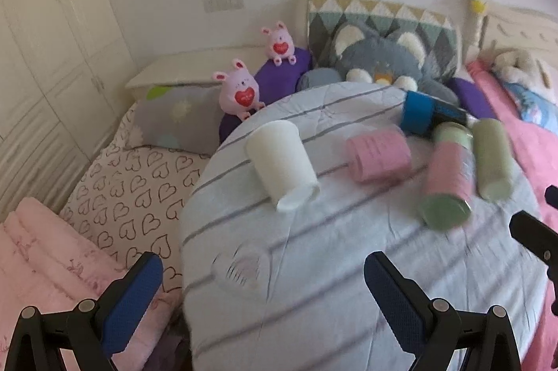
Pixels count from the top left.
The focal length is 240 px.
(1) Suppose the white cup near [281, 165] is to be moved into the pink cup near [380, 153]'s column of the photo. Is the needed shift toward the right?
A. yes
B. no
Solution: A. yes
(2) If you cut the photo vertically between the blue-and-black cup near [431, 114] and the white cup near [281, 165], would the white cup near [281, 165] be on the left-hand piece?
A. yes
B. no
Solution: A. yes
